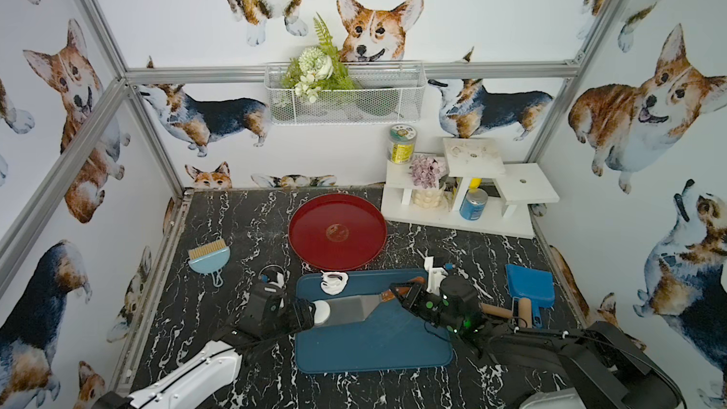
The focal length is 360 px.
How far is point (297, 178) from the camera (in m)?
1.252
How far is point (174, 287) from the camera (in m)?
1.003
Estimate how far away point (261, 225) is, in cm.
114.1
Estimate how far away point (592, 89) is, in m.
0.934
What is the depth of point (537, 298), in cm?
94.2
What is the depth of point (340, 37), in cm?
89.1
